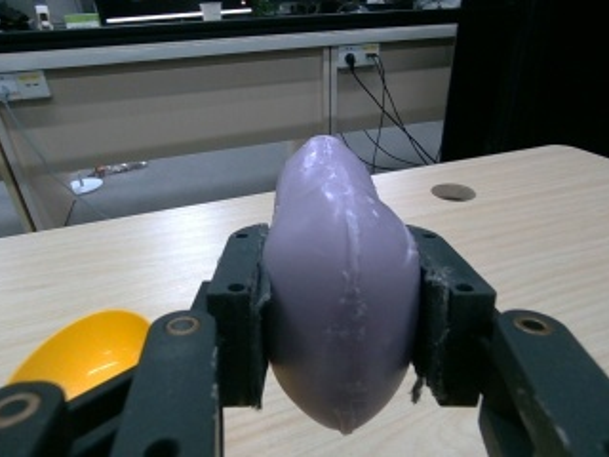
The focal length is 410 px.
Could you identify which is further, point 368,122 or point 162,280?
point 368,122

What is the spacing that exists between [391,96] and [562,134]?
2.411 feet

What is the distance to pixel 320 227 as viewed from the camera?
7.8 cm

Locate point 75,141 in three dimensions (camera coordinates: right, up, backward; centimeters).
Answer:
(-92.8, 35.1, -165.0)

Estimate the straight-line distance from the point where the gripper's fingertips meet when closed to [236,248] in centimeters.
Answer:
3.1

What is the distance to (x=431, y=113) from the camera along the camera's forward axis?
1939mm

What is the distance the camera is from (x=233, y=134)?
1806 millimetres

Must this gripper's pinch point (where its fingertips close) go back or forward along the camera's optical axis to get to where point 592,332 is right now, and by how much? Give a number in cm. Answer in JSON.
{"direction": "forward", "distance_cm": 17.0}

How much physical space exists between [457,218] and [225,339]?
40.0 centimetres

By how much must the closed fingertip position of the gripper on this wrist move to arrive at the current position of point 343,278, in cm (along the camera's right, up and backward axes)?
(-0.1, -0.1, 4.1)

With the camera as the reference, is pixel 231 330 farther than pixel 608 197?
No

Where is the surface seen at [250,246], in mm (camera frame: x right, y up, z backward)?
(-12, -4, -94)

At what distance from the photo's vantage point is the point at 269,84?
5.689 feet

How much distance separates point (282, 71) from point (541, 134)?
1018 millimetres

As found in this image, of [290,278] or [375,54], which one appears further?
[375,54]

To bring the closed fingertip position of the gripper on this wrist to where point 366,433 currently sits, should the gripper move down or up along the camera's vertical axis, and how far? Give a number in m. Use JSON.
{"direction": "down", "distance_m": 0.102}

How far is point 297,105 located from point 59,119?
960 millimetres

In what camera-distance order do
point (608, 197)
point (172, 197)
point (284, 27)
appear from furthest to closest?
1. point (172, 197)
2. point (284, 27)
3. point (608, 197)

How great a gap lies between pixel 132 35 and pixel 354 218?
4.824ft

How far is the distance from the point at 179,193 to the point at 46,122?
866 millimetres

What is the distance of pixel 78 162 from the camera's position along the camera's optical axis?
1.696 metres

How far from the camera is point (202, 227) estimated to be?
0.432 m

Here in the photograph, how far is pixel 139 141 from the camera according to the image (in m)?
1.717

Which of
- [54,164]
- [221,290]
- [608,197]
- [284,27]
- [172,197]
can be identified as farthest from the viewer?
[172,197]

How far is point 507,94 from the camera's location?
1.450 m

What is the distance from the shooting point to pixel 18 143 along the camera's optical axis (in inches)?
62.85

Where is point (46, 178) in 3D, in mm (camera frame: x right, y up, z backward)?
(-1199, 235, -1892)
